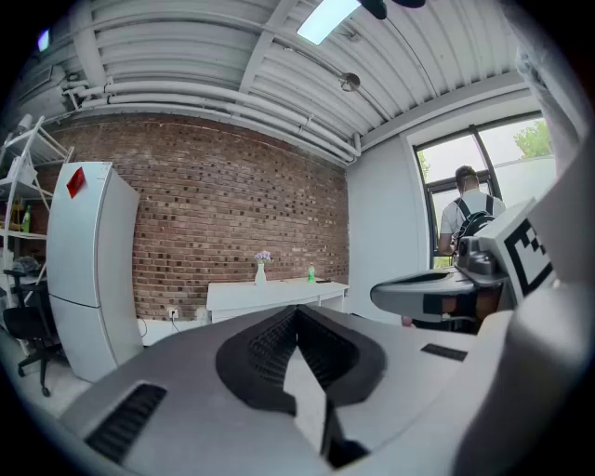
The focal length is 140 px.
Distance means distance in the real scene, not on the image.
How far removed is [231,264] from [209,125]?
5.215ft

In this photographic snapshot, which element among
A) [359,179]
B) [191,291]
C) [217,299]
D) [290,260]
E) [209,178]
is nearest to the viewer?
[217,299]

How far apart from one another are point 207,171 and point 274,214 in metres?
0.845

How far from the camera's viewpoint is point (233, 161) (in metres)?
1.344

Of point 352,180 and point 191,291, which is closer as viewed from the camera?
point 191,291

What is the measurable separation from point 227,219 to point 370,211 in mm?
1900

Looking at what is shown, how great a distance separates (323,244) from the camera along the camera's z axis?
1909 millimetres

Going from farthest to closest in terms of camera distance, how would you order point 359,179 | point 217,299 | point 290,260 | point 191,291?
point 359,179 → point 290,260 → point 191,291 → point 217,299

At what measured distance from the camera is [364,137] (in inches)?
71.78

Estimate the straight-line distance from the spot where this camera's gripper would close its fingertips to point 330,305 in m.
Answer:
1.440

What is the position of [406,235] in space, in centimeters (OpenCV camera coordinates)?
(136.3, -2.1, 148.4)

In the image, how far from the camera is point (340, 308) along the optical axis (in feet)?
4.230

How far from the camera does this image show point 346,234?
2.174 metres

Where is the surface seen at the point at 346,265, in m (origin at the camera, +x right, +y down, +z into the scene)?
(0.788, 0.449, 2.144)

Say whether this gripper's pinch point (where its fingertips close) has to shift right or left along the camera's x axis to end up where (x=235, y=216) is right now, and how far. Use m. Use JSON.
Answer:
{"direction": "left", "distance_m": 0.625}

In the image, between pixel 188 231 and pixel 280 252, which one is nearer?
pixel 188 231

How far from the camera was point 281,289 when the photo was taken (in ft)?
3.793

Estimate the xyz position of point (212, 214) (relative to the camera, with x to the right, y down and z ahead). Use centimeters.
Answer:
(-81.2, -22.3, 122.8)

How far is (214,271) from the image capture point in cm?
120.7

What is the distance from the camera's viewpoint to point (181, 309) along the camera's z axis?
1.009 m

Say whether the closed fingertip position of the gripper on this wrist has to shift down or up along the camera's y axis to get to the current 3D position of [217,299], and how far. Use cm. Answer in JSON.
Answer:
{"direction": "down", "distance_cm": 35.4}

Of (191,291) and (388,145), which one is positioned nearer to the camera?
(191,291)

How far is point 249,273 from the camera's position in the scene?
4.535ft

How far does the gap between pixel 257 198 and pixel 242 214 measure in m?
0.251

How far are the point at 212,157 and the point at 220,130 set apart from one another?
38.5 cm

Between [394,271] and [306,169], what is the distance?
1.815 meters

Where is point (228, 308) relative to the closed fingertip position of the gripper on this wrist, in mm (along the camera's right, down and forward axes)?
(-395, 348, 590)
